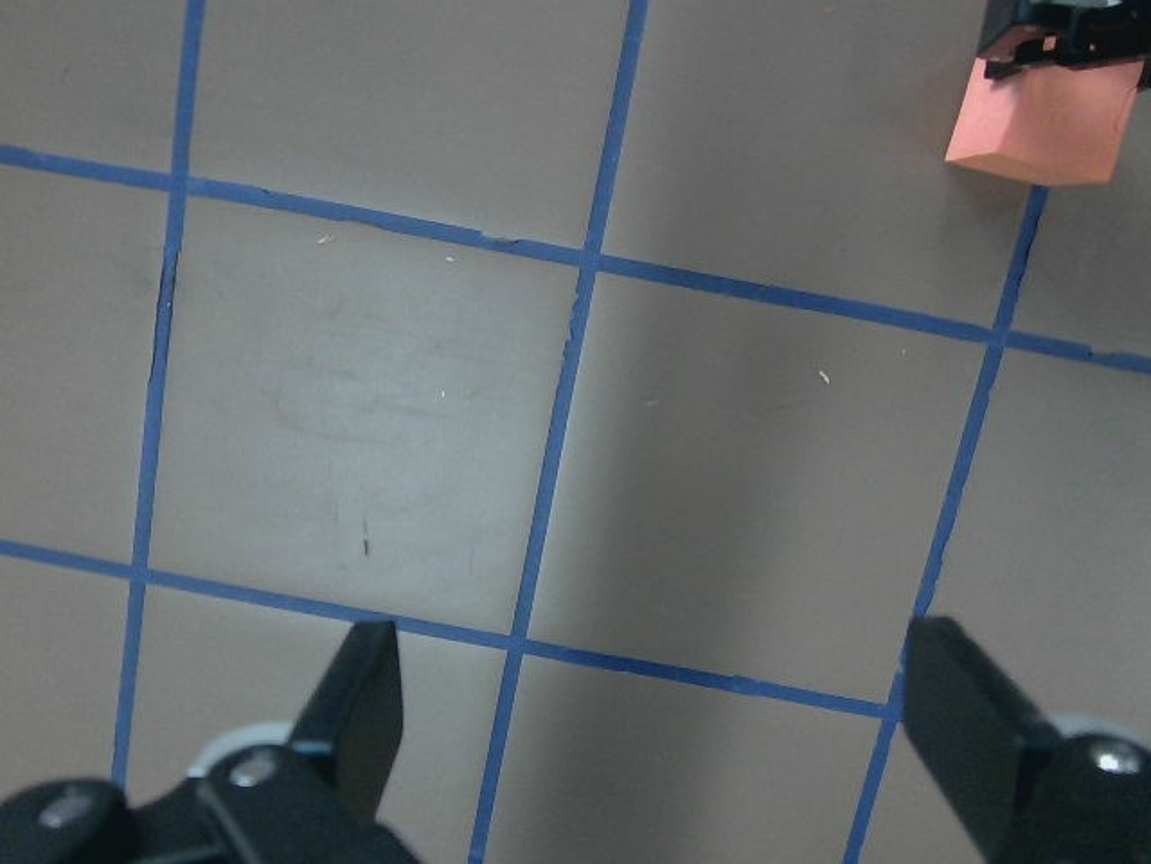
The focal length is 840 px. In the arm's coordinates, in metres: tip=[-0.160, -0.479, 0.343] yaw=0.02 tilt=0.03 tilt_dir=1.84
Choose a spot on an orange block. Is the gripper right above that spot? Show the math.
Orange block: pixel (1049, 125)
Going straight down, the gripper lands at: (627, 393)
Offset right in the image ≈ 0.205 m
Offset up in the image ≈ 0.136 m
Image right, in the arm's axes = (cos(yaw), sin(yaw)) = (cos(0.02), sin(0.02)) = (1.000, 0.020)
Image up, in the arm's axes = (-sin(yaw), cos(yaw)) = (-0.020, 1.000)
Move = offset right · image right + offset up · image up = 0.205 · (1.000, 0.020) + 0.136 · (-0.020, 1.000) = (0.202, 0.140) m
Target = tip + move = (-0.160, -0.479) + (0.202, 0.140) = (0.042, -0.339) m
Distance to move = √(0.202² + 0.140²) = 0.246 m
Lined up (within 0.02 m)? 0.246 ≥ 0.02, so no
